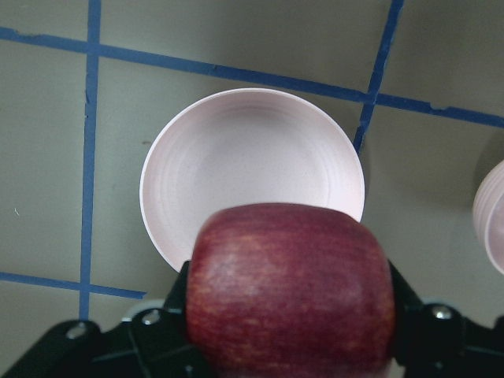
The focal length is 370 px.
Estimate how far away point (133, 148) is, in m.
0.334
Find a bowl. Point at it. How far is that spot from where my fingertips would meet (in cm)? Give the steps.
Where the fingertips would meet: pixel (284, 277), depth ≈ 15.9 cm
Bowl: pixel (246, 146), depth ≈ 33.1 cm
Ahead = object depth - fingertip depth = 33.1 - 15.9 = 17.2 cm
Right of the fingertips ≈ -2.3 cm
Down from the fingertips ≈ -7.6 cm
Straight-line distance = √(ahead² + right² + down²) = √(17.2² + (-2.3)² + (-7.6)²) = 18.9 cm
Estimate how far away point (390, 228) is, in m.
0.367
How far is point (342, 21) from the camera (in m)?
0.303
